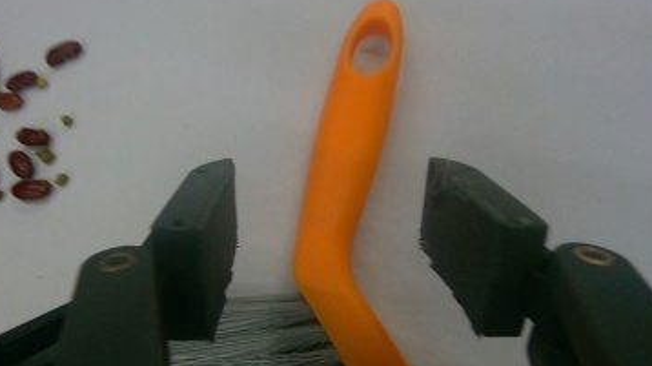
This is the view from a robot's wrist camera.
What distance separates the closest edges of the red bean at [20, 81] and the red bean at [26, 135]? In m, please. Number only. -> 0.022
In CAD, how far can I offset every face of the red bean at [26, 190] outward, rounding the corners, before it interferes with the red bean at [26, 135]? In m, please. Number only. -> 0.015
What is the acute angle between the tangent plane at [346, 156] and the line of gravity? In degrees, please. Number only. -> 85
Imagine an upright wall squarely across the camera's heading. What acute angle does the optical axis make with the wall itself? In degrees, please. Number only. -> 18
